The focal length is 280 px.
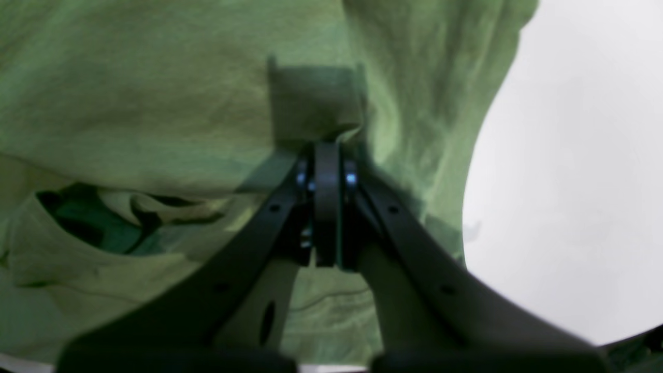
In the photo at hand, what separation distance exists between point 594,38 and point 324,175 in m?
0.141

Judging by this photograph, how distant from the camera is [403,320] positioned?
0.067 meters

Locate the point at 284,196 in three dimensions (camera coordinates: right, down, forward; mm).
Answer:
(-15, 3, 88)

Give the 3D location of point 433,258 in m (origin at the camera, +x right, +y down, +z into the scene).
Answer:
(0.023, 0.016, 0.065)

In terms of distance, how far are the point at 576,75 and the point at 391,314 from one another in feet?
0.473

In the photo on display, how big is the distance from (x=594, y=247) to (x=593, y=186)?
5.1 centimetres

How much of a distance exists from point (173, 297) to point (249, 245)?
0.77 inches

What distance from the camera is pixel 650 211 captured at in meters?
0.175

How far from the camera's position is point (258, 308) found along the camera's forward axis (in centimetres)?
6.2

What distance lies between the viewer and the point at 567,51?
12.7cm

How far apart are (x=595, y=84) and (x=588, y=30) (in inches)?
1.04

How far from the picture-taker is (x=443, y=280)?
0.195 feet

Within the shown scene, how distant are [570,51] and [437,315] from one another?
0.144 m

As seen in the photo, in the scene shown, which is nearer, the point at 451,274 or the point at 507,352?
the point at 507,352

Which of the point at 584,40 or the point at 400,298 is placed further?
the point at 584,40

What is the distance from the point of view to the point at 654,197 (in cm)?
17.1

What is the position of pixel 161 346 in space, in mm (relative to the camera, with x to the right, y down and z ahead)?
(-26, 25, 44)

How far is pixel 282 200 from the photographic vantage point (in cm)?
8.6

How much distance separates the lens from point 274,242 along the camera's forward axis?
7.1 centimetres

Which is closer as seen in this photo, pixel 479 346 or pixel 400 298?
pixel 479 346

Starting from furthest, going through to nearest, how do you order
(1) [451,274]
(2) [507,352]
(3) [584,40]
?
(3) [584,40] → (1) [451,274] → (2) [507,352]

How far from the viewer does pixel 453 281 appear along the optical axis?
5.9 centimetres

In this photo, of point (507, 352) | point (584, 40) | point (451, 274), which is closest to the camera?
point (507, 352)
